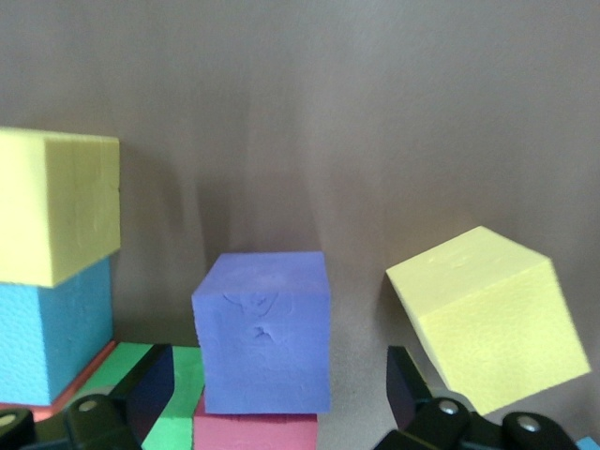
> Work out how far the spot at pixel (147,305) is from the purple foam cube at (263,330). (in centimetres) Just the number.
10.3
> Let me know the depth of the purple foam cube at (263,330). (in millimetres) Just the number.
150
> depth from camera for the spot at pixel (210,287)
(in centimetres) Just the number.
15.5
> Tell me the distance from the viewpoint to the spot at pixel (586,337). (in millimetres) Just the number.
224
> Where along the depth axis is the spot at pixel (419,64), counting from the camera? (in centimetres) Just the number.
18.7
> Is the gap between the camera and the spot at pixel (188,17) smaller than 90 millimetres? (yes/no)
no
